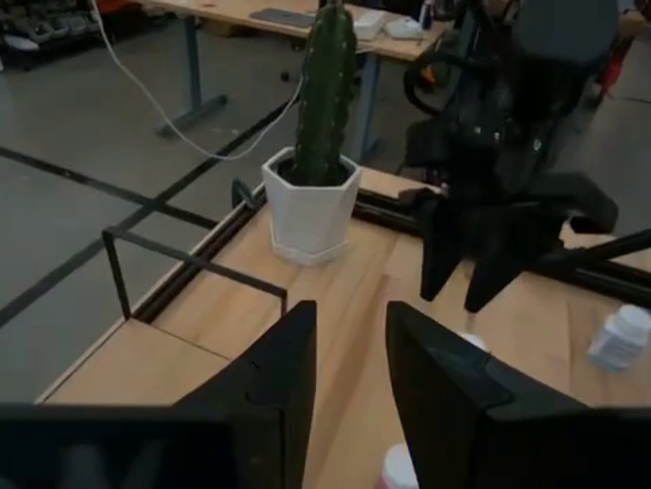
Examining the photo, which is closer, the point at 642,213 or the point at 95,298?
the point at 95,298

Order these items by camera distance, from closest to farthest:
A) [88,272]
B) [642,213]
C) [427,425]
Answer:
[427,425] → [88,272] → [642,213]

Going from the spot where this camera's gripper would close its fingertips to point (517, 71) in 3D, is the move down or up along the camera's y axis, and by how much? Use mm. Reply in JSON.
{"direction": "up", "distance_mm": 133}

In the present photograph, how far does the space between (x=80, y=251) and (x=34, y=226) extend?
0.321 meters

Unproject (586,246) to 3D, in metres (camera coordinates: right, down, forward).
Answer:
(0.442, 0.004, 0.746)

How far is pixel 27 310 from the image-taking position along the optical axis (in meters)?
1.613

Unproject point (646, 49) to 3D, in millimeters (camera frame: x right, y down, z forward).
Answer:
(4004, -2430, 5503)

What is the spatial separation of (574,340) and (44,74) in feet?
13.702

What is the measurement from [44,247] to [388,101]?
265.3 cm

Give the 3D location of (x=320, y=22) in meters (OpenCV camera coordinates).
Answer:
(-0.006, -0.278, 0.550)

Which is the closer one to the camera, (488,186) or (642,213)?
(488,186)

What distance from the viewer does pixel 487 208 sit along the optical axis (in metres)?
0.326

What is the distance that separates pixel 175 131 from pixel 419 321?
3.079 metres

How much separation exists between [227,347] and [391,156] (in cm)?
241.8

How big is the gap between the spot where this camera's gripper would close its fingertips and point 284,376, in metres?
0.045

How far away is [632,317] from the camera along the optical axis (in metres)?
0.557

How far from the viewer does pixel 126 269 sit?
1831mm

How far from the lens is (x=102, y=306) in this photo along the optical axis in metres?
1.667

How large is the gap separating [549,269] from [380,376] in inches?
14.51

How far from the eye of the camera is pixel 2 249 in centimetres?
185.3

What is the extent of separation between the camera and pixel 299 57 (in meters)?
4.420

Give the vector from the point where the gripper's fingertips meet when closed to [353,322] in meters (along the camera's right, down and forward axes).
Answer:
(0.030, 0.088, 0.497)

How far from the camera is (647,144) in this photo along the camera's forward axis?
3.479m

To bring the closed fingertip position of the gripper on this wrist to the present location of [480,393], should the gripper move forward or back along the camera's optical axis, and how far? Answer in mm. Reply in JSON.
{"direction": "back", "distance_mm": 46}

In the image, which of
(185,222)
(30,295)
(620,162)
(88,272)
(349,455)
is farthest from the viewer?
(620,162)

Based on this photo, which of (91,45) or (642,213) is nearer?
(642,213)

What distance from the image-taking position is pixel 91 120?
293.1 cm
